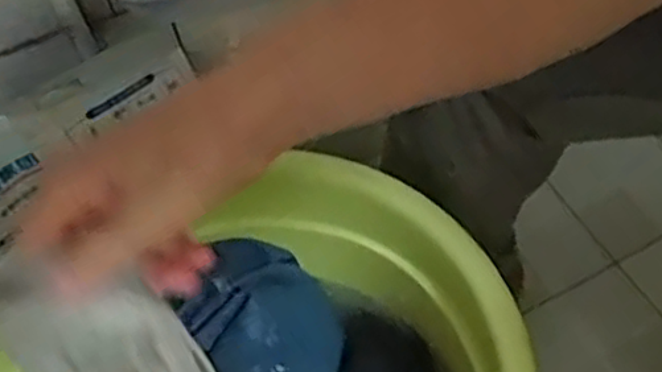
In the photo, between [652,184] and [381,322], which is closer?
[381,322]

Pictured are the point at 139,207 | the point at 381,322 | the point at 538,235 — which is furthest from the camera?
the point at 538,235

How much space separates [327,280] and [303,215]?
90mm

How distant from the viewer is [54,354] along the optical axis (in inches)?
14.43

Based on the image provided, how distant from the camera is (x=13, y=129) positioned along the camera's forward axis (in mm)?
687

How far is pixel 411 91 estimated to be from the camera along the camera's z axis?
386 millimetres

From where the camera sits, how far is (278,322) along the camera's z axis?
592 mm

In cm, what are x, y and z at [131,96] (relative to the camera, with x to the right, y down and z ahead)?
(-17.5, -8.0, 73.3)

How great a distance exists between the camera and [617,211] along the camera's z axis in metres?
0.868

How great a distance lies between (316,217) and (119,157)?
0.804ft

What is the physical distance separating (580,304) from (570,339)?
4.0 centimetres

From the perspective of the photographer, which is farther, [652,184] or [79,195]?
[652,184]

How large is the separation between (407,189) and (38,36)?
36.4 centimetres

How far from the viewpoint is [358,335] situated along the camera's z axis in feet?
2.044

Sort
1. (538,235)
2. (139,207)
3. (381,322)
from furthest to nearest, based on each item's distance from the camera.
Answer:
(538,235)
(381,322)
(139,207)

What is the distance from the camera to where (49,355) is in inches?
14.39

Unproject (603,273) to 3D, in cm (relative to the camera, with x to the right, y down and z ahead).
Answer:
(28.7, 9.2, 84.7)

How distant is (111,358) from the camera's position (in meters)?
0.381

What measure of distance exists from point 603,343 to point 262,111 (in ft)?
1.941

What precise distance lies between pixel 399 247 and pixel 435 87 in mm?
180

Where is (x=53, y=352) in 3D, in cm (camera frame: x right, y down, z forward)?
(-11.7, 7.0, 36.6)

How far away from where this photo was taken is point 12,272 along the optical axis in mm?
350
